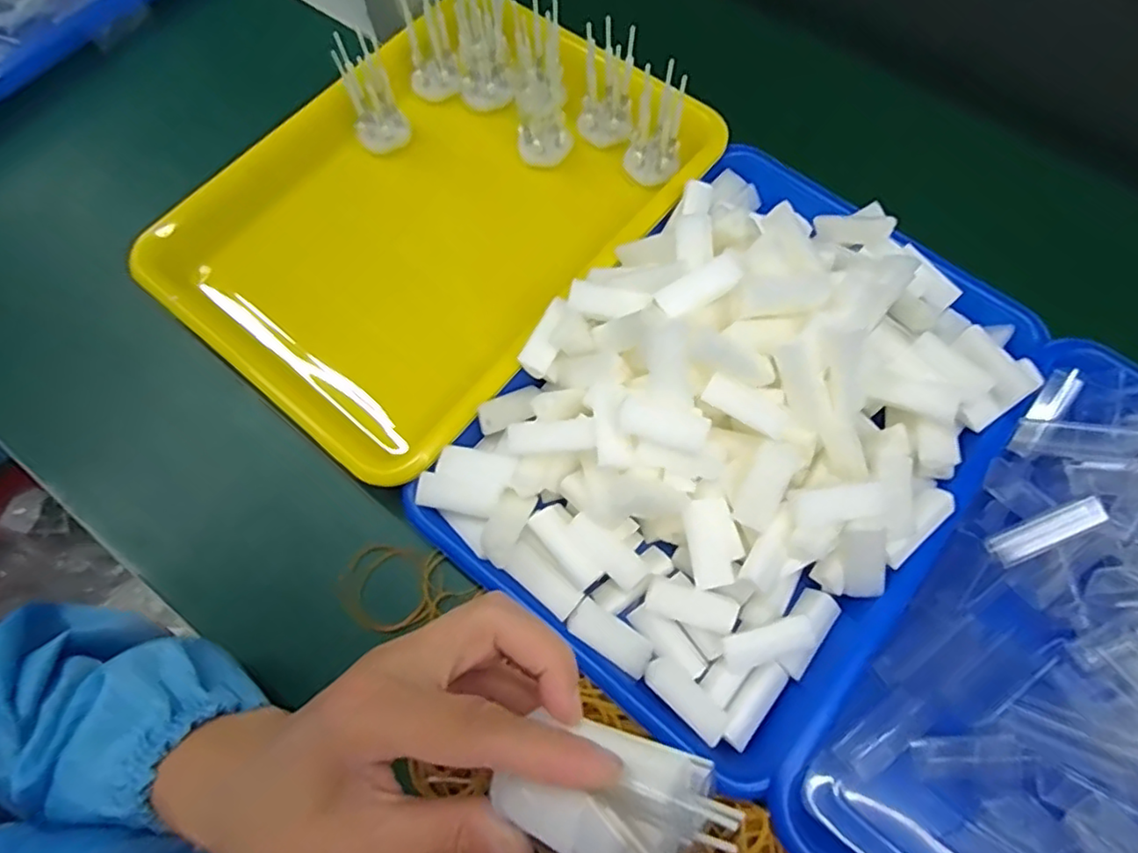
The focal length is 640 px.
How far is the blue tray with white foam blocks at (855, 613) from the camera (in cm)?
34.7
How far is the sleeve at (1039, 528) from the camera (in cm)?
33.5
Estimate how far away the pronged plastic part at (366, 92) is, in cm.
43.0
